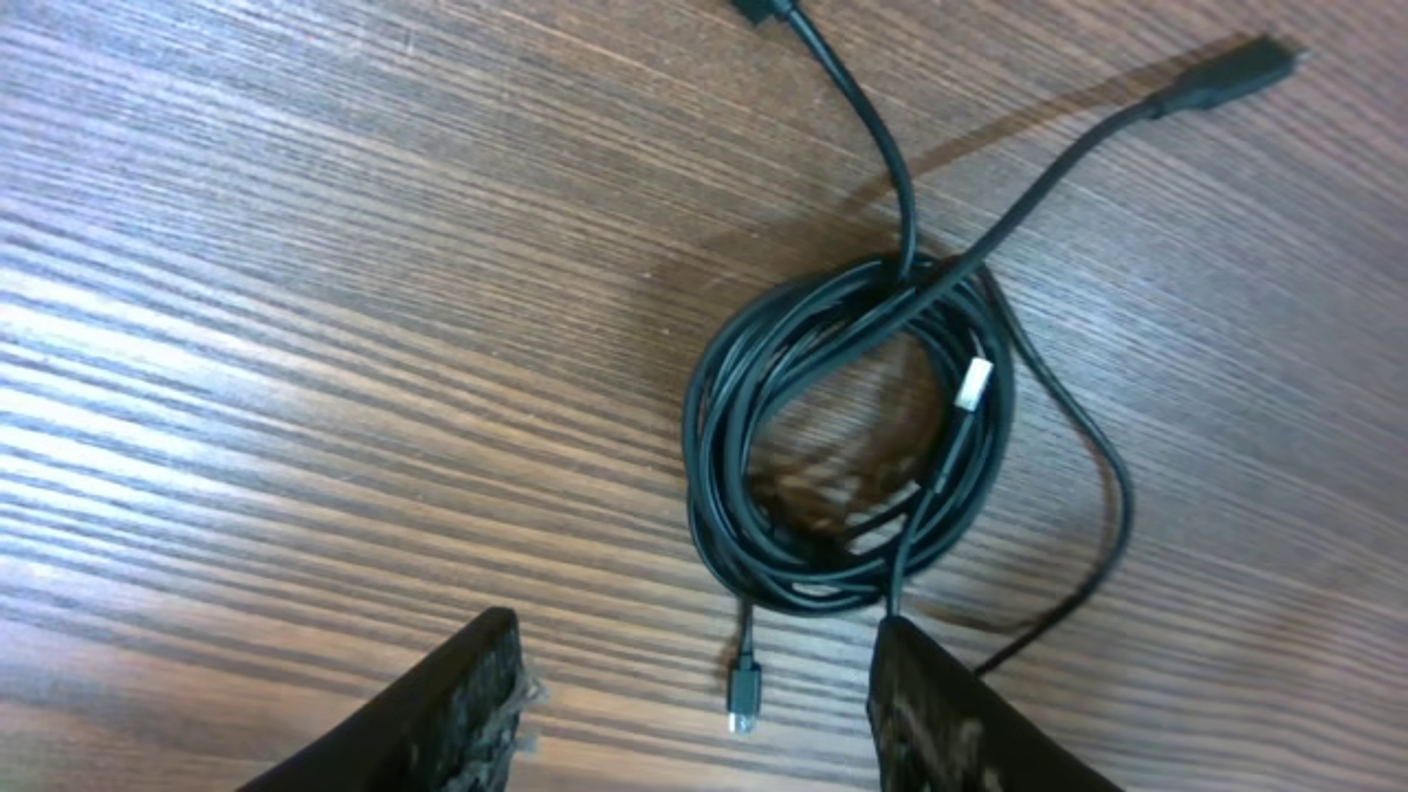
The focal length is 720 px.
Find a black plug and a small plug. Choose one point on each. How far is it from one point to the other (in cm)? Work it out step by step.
Black plug: at (1248, 67), depth ≈ 17.5 cm
Small plug: at (744, 674), depth ≈ 22.5 cm
Gap across the image ≈ 20.9 cm
Depth gap = 22.5 - 17.5 = 5.0 cm
Straight-line distance = √(gap across the image² + depth gap²) = √(20.9² + 5.0²) = 21.5 cm
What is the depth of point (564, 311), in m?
0.176
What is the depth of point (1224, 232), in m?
0.195
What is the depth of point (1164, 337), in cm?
20.6
